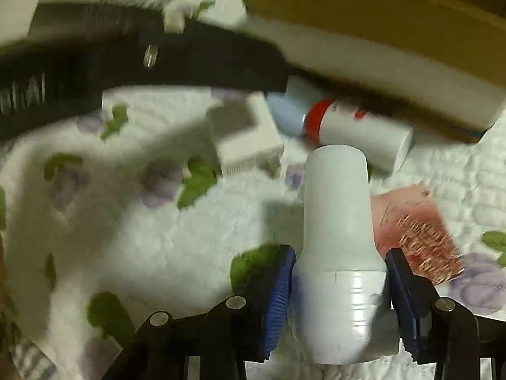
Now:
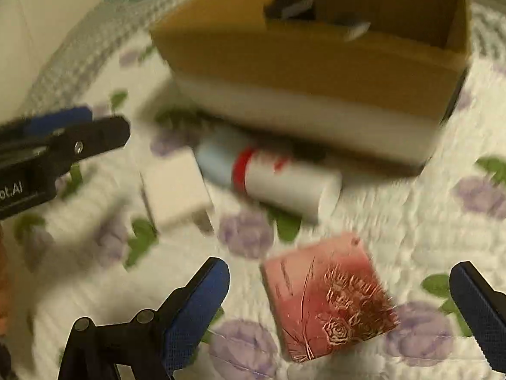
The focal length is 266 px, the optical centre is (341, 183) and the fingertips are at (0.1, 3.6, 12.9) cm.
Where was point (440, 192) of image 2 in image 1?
[495, 160]
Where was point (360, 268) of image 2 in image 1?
[431, 217]
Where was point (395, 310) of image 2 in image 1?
[460, 258]
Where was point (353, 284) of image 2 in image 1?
[424, 231]
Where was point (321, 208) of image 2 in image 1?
[397, 158]
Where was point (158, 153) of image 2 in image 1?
[220, 99]
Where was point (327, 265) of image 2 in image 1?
[401, 213]
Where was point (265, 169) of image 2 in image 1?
[342, 118]
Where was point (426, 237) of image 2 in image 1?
[484, 198]
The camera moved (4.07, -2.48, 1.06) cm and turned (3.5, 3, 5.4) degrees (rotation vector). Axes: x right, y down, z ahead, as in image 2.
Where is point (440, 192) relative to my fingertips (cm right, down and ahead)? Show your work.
Match in image 1: (495, 160)
Lens distortion: too large to triangulate
Depth by eye ≈ 18.8 cm
Right of the camera ≈ 7.4 cm
Down from the camera ≈ 0.6 cm
From the fingertips = (right, down, depth) - fingertips = (7.4, 0.6, 18.8) - (0.1, 3.6, 12.9) = (7.3, -3.0, 5.9) cm
If I closed now, would that point be between the fingertips? no
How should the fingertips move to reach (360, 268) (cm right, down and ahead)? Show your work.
Match in image 1: (431, 217)
Lens distortion: small
With the camera's turn undone = (431, 217) rotated by (-3.5, -3, -5.4) degrees = (420, 225)
Shift in x = 420 - 360 = 60 px
Pixels from centre = 420 - 341 = 79 px
Depth = (focal length * move right - pixels from centre * move ahead) / shift = (266 * 4.07 - 79 * 1.06) / 60 = (1082.62 - 83.74) / 60 = 998.88 / 60 = 16.6 cm
Right of the camera ≈ 1.3 cm
Down from the camera ≈ 5.5 cm
From the fingertips = (right, down, depth) - fingertips = (1.3, 5.5, 16.6) - (0.1, 3.6, 12.9) = (1.2, 1.9, 3.7) cm
If I closed now, would that point be between the fingertips? no
